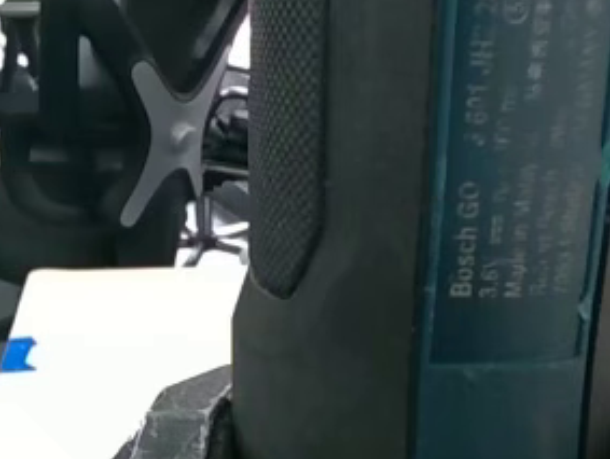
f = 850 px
Along the viewing direction, how far away is the electric screwdriver @ 447,171 in millimetres? Leave out the unit.
59
How much distance lies between the spot at 33,369 and the spot at 330,227, point to point in millimetres? Leave out the unit.
469
Depth of the spot at 50,343 minus depth of the spot at 578,235 in millimetres? Leave out the unit.
464
If I'm looking through this camera, how far away is the spot at 33,369 in millimetres? Leave out the unit.
496
Estimate the real-world distance between the electric screwdriver @ 447,171 and the spot at 606,296. Report lengths in millimetres. Leave out the unit.
17
How far is the spot at 606,296 from where the picture was taken in millimetres? Leave out the unit.
63
